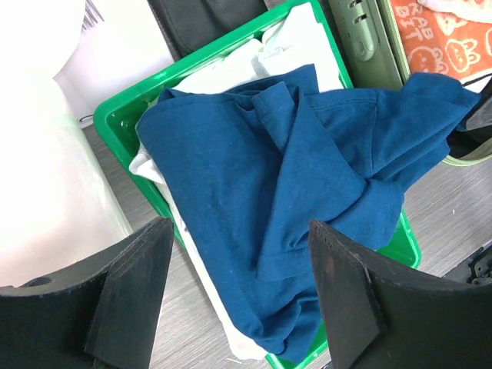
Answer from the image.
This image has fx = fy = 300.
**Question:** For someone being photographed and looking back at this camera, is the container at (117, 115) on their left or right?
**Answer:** right

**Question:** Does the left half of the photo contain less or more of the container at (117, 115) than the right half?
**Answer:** more

